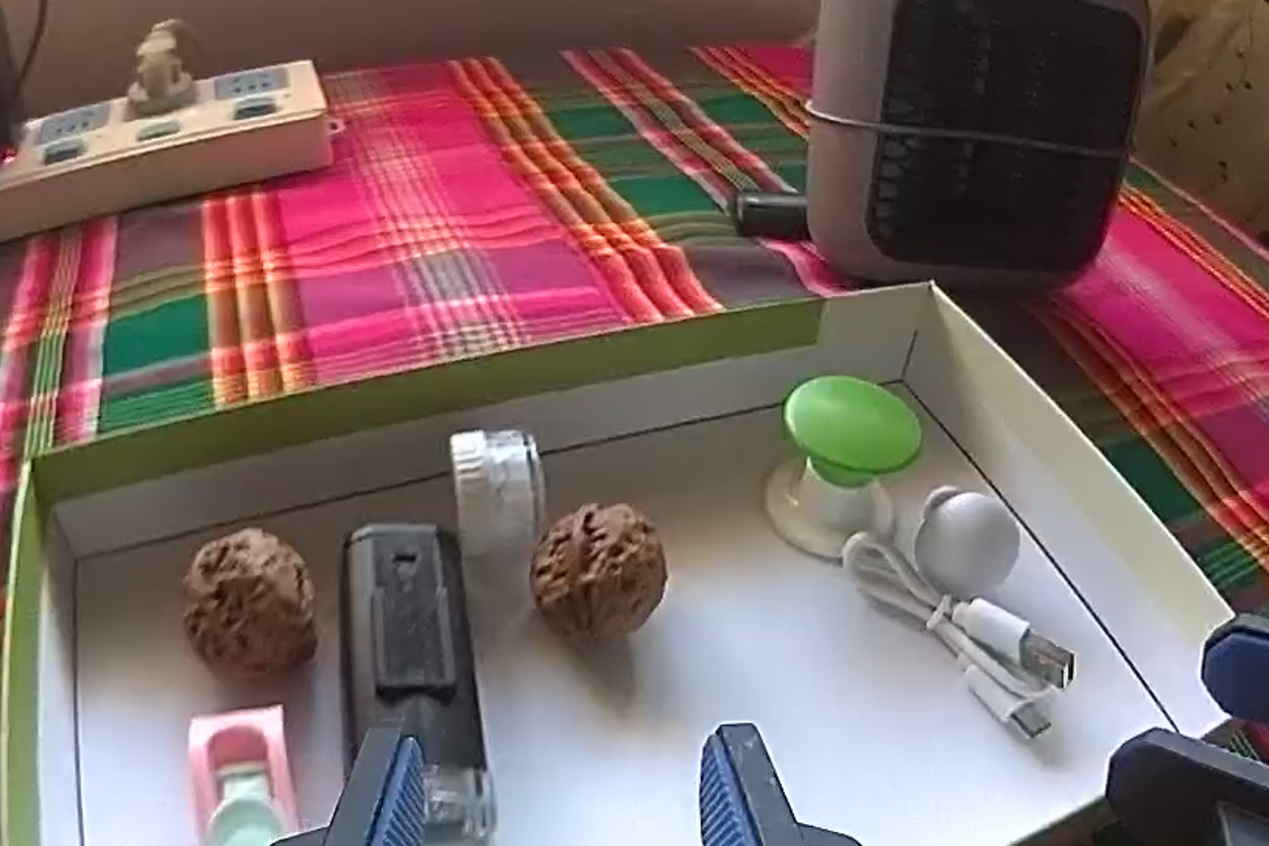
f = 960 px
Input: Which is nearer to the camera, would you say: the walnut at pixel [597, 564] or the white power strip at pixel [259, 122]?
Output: walnut
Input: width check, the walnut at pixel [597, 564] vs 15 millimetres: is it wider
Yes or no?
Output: yes
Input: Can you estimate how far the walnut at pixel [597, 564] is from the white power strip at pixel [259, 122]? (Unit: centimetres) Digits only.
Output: 26.1
